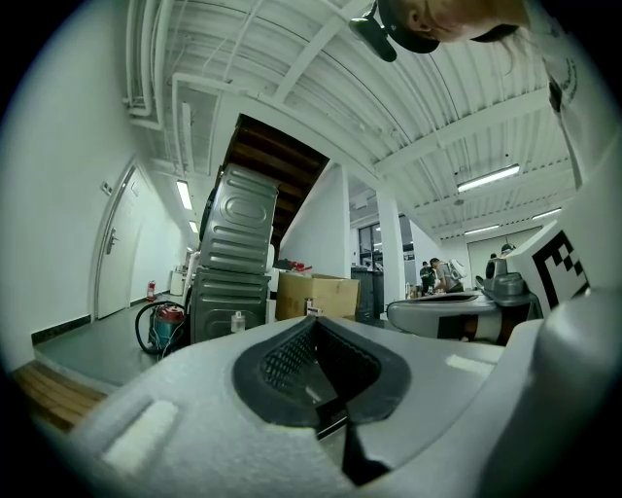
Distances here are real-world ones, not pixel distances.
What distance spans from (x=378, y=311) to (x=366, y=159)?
2.18 m

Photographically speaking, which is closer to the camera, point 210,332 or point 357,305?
point 210,332

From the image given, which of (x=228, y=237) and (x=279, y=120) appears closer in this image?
(x=228, y=237)

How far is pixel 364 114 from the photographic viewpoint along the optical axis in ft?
4.11

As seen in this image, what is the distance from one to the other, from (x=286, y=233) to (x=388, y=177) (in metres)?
2.09

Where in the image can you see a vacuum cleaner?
(160,326)

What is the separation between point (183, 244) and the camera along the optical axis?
3744mm

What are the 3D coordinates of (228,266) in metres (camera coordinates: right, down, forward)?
(-0.567, 0.129, 0.903)

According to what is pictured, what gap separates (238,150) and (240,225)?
1126 millimetres

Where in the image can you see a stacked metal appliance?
(232, 262)

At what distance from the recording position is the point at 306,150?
1758 millimetres

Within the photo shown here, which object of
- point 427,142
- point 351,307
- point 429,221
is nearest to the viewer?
point 351,307

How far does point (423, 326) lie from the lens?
0.10m

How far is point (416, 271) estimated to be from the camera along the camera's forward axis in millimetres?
5743

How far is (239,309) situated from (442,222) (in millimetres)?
5390

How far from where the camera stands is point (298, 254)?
2.26 meters

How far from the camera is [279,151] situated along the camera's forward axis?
5.341 ft

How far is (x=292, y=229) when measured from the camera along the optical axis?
2.62 meters

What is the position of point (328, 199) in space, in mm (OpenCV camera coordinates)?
(197, -631, 1906)
